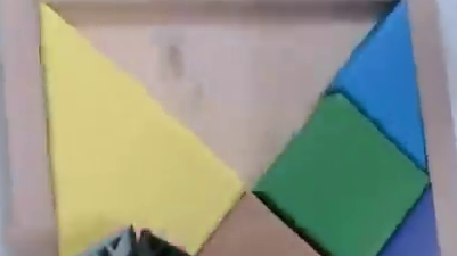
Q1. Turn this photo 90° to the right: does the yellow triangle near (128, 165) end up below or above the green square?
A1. above

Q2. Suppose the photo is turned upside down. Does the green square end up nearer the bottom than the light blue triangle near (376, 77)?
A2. no

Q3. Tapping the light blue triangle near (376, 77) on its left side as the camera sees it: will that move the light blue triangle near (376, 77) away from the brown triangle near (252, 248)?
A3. yes

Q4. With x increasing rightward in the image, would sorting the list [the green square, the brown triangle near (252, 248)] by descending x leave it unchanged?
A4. yes

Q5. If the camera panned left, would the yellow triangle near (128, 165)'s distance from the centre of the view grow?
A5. no

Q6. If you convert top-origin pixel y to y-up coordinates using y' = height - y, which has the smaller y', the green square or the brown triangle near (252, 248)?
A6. the brown triangle

